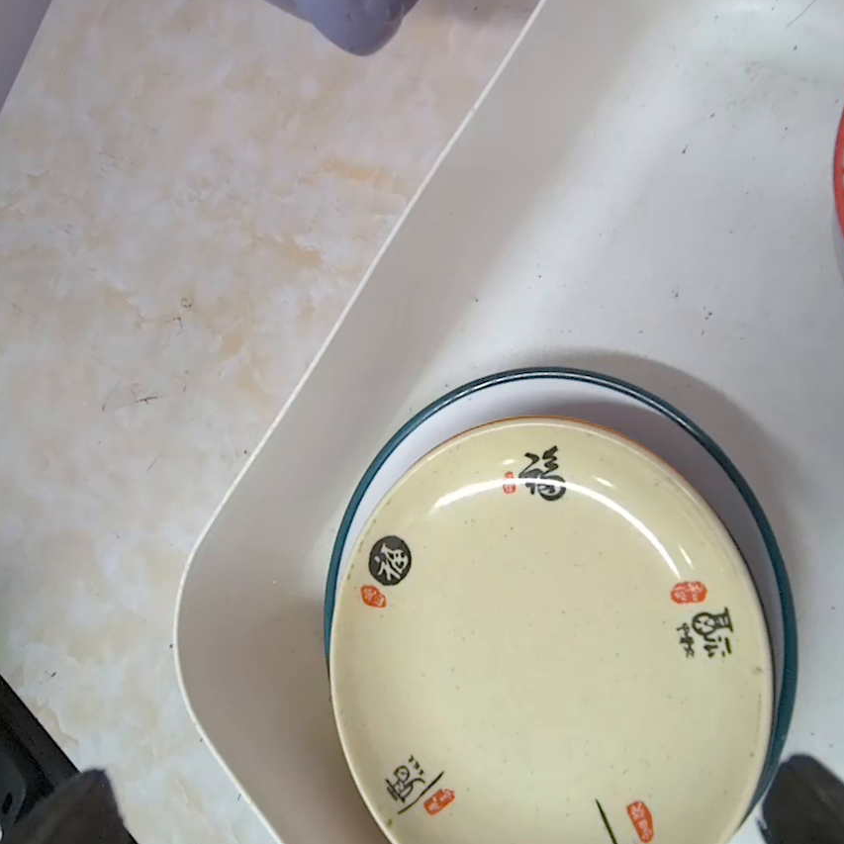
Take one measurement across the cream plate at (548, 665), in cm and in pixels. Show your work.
Real size ≈ 15.2 cm
Opposite edges: (344, 749), (758, 598)
Size in the image = √((758 - 344)² + (749 - 598)²) = 441 px
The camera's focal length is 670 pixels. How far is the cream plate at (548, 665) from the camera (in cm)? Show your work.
Depth = focal length · real size / size in the image = 670 · 15.2 / 441 = 23.1 cm
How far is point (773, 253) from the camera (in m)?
0.26
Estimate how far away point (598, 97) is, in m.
0.30
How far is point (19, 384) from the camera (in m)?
0.46
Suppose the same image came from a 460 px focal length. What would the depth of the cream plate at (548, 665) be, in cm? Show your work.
Depth = focal length · real size / size in the image = 460 · 15.2 / 441 = 15.9 cm
